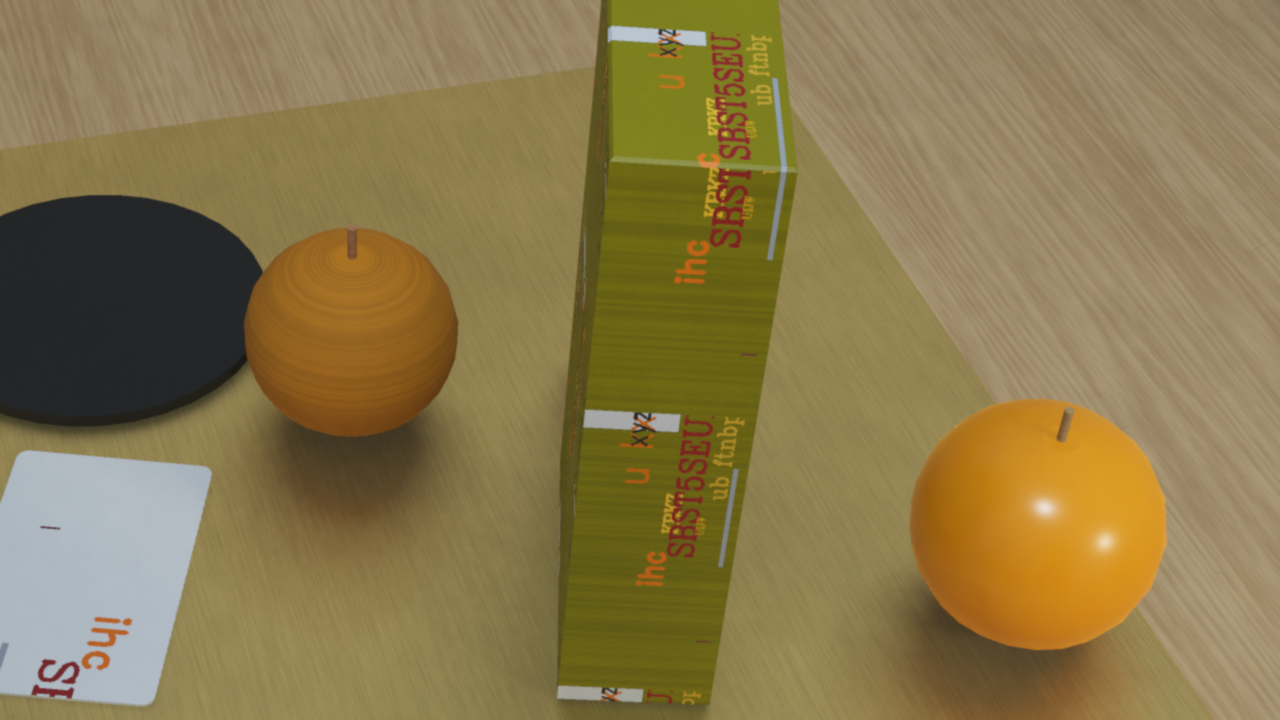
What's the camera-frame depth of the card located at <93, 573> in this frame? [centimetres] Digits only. 61.1
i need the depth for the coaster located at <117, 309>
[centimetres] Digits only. 68.5
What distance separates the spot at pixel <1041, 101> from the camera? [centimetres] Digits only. 191.1
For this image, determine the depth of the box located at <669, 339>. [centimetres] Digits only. 51.2
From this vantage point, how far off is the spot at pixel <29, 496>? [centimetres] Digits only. 63.0
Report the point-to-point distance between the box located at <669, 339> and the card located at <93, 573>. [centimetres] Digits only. 19.1
